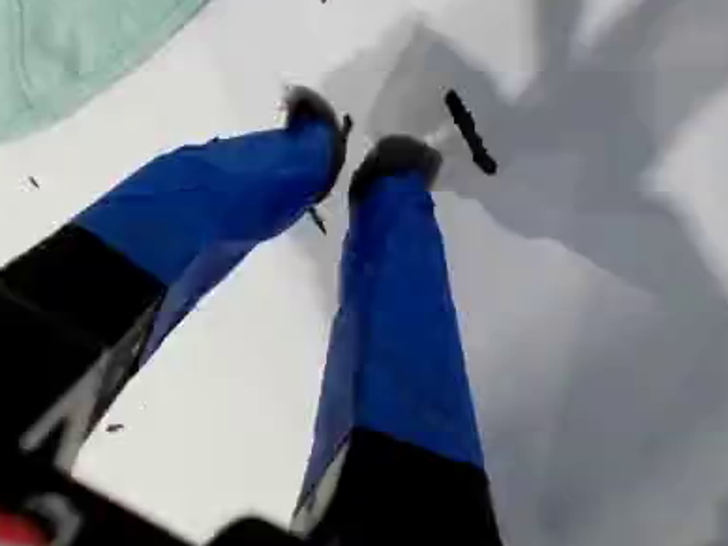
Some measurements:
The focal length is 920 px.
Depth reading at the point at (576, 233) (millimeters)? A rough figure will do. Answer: Somewhere near 130 millimetres.
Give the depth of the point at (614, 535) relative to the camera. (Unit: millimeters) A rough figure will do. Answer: About 139 millimetres from the camera.
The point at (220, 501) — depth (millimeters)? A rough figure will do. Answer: Somewhere near 190 millimetres.
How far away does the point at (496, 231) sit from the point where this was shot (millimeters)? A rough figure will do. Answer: Looks like 137 millimetres.
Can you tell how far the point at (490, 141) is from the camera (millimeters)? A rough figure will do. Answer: Roughly 133 millimetres.
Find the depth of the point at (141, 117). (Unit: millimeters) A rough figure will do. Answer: It's 174 millimetres away.
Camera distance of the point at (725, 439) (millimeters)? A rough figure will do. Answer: The point at (725, 439) sits about 125 millimetres away.
